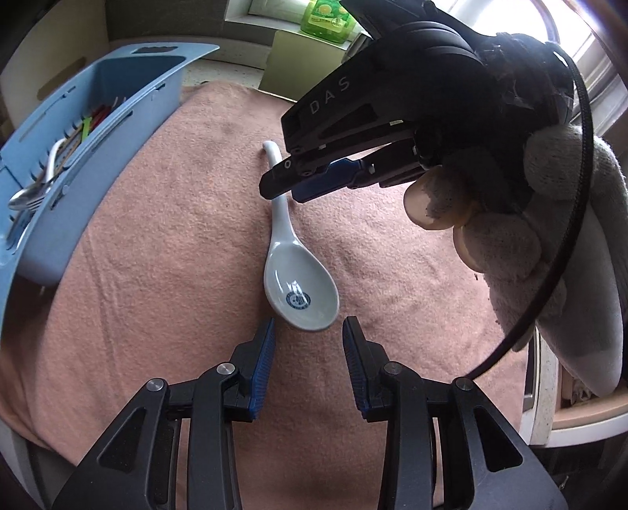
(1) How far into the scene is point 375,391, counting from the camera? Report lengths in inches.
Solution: That's 2.9 inches.
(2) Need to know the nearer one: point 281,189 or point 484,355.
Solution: That would be point 281,189.
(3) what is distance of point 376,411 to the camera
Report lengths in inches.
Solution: Looks like 2.6 inches.
